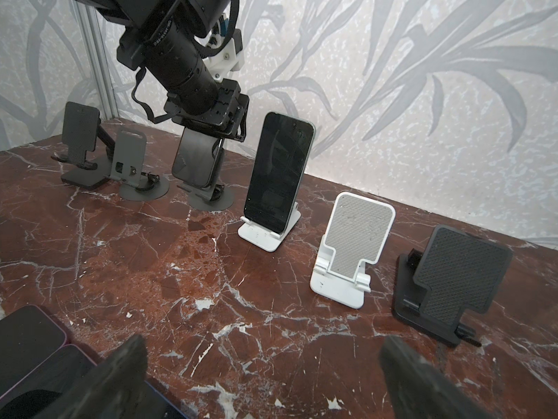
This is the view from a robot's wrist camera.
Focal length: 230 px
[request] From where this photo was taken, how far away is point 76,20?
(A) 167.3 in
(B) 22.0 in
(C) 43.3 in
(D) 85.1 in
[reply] B
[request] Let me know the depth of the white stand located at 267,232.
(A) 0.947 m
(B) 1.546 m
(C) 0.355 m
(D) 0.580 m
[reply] C
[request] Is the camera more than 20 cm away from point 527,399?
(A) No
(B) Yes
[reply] B
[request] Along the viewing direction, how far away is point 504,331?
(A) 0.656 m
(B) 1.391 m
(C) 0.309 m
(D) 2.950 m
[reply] C
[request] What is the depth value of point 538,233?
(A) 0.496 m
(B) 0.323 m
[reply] A
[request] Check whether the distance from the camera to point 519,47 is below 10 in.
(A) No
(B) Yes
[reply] A
